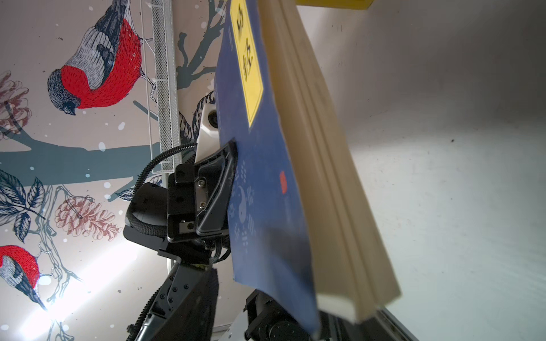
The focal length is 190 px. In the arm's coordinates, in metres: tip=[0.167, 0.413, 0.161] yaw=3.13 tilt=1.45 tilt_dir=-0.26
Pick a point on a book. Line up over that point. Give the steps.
Book: pixel (330, 280)
Where the gripper would land: (515, 249)
Gap right in the image ≈ 0.035 m (as if seen from straight overhead; perspective puts the point's pixel left of the landing spot)
Gap up in the image ≈ 0.026 m (as if seen from straight overhead; perspective puts the point's pixel below the landing spot)
Image right, in the arm's axes = (cos(yaw), sin(yaw)) = (cos(3.13), sin(3.13)) = (-1.000, 0.012)
Image up, in the arm's axes = (-sin(yaw), cos(yaw)) = (-0.012, -1.000)
Move = gap right * image right + gap up * image up = 0.035 * (-1.000, 0.012) + 0.026 * (-0.012, -1.000) = (-0.035, -0.026) m
New position = tip + move = (0.167, 0.413) + (-0.035, -0.026) = (0.132, 0.387) m
Distance to move = sqrt((-0.035)^2 + (-0.026)^2) = 0.044 m
Lined up to begin with (within 0.02 m)? 0.044 >= 0.02, so no
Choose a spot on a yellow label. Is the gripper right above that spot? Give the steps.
Yellow label: pixel (249, 66)
Where the gripper would land: (515, 249)
Gap right in the image ≈ -0.032 m
Gap up in the image ≈ 0.097 m
Image right, in the arm's axes = (cos(yaw), sin(yaw)) = (cos(3.13), sin(3.13)) = (-1.000, 0.012)
Image up, in the arm's axes = (-sin(yaw), cos(yaw)) = (-0.012, -1.000)
Move = gap right * image right + gap up * image up = -0.032 * (-1.000, 0.012) + 0.097 * (-0.012, -1.000) = (0.031, -0.097) m
New position = tip + move = (0.167, 0.413) + (0.031, -0.097) = (0.198, 0.316) m
Distance to move = sqrt(0.031^2 + (-0.097)^2) = 0.102 m
Lined up (within 0.02 m)? 0.102 >= 0.02, so no
